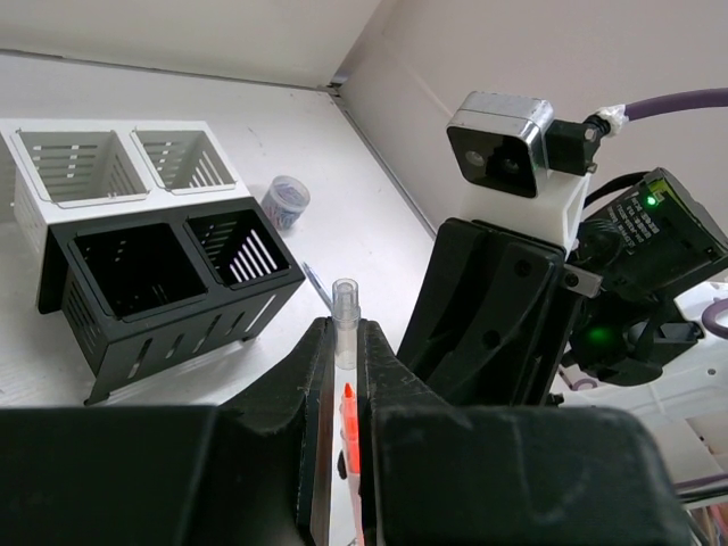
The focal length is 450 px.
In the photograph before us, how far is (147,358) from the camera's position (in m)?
0.372

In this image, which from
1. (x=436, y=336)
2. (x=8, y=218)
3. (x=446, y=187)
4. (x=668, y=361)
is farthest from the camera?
(x=446, y=187)

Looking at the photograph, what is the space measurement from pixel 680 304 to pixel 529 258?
0.199 metres

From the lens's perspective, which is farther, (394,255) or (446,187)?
(446,187)

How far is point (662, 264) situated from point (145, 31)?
28.39 inches

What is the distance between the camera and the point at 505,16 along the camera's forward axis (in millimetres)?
758

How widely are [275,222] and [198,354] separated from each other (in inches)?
9.52

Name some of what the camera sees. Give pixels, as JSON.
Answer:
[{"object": "clear cap", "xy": [345, 302]}]

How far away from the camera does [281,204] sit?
60.2 cm

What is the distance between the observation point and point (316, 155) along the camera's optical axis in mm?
795

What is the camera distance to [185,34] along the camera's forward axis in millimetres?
679

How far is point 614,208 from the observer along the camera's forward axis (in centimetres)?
24.2

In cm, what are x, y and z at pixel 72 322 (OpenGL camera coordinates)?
(-26.0, -3.8, -38.9)

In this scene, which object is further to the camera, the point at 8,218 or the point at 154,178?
the point at 8,218

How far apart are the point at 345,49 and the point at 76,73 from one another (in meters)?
0.498

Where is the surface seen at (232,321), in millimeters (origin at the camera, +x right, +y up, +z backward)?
(-126, -39, -418)

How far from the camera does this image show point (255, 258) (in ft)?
1.533

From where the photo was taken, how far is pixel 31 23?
1.822 feet
